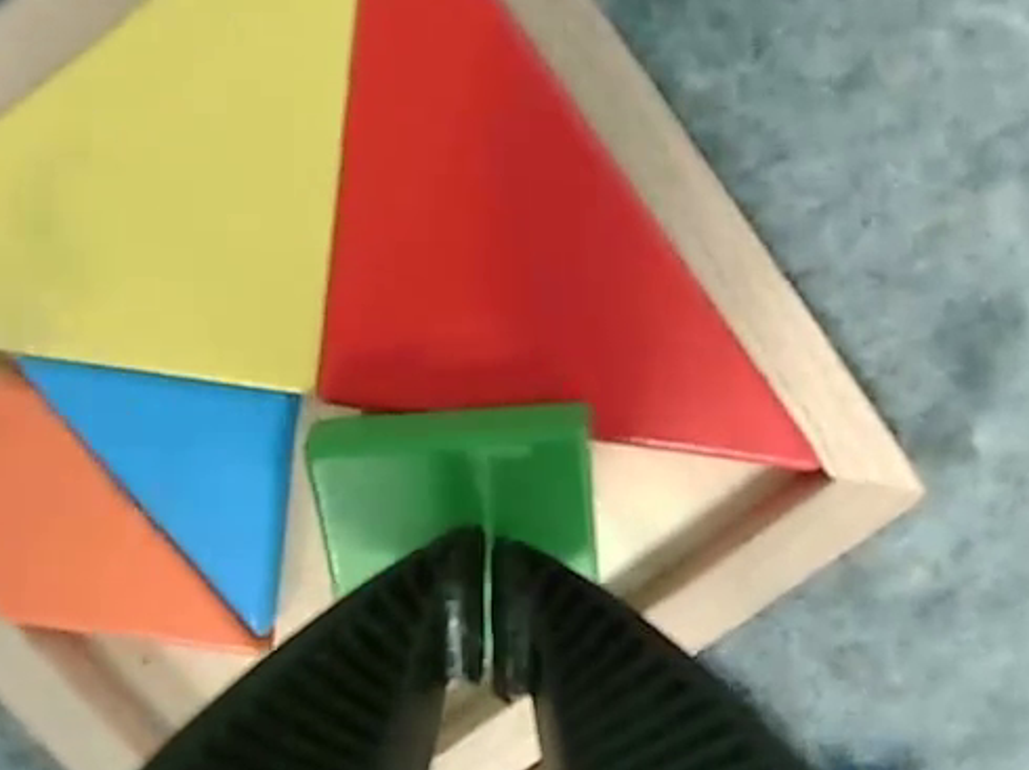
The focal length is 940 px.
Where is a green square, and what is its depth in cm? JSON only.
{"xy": [395, 477], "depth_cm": 12.1}
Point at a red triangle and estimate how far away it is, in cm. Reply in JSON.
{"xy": [502, 275], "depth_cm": 12.1}
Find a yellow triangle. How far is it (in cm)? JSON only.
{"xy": [139, 219], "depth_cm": 11.7}
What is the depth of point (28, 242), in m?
0.12
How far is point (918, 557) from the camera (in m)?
0.14
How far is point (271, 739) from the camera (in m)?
0.09
